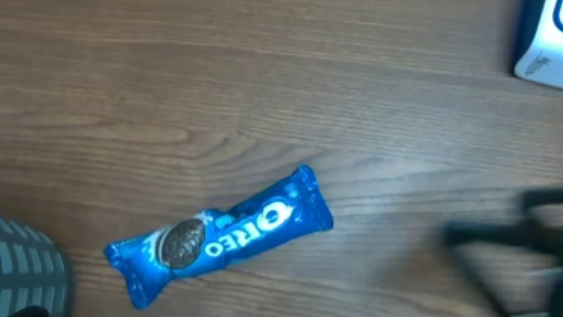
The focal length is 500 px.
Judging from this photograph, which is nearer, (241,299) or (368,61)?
(241,299)

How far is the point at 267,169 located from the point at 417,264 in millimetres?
164

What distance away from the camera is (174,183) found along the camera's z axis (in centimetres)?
47.0

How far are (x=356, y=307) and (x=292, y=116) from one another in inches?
7.33

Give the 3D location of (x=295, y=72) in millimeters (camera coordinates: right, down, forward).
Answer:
(15, -84, 485)

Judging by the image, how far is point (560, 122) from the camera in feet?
1.51

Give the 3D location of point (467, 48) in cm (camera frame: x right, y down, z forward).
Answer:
(18.6, -11.0, 48.1)

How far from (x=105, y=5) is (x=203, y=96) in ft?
0.46

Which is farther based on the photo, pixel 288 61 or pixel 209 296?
pixel 288 61

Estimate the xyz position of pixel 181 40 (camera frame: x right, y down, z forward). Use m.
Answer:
(-0.098, -0.117, 0.498)

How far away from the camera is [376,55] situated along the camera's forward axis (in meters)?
0.48

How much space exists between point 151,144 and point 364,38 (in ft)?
0.76

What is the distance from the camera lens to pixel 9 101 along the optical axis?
49.5 cm

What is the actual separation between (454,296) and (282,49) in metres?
0.28

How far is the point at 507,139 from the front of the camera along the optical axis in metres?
0.46

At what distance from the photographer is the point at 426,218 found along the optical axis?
45.1 centimetres

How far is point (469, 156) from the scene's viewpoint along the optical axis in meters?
0.46

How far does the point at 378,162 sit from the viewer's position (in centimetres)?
46.4

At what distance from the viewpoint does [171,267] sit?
0.42 metres

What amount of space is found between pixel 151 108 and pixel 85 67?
0.261 feet
